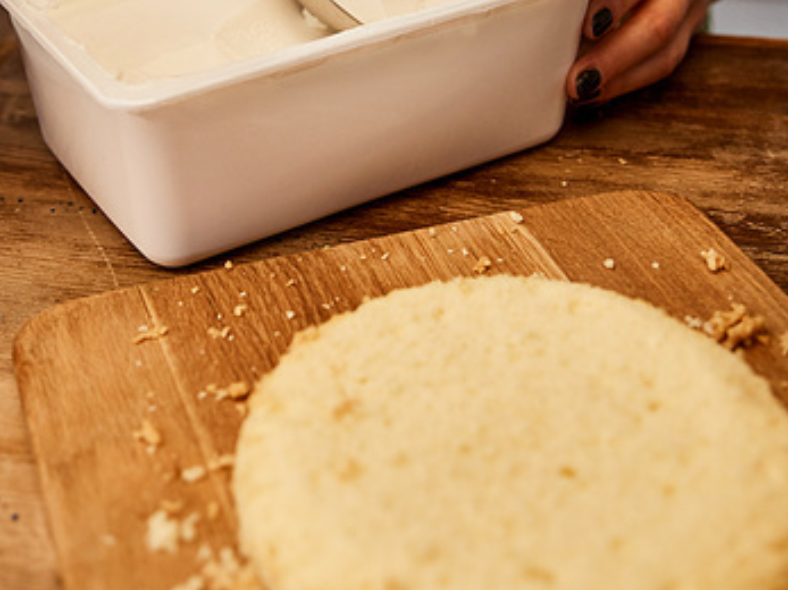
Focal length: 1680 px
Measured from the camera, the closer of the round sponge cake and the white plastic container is the round sponge cake.
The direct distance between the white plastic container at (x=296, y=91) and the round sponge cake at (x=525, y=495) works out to 18 cm.
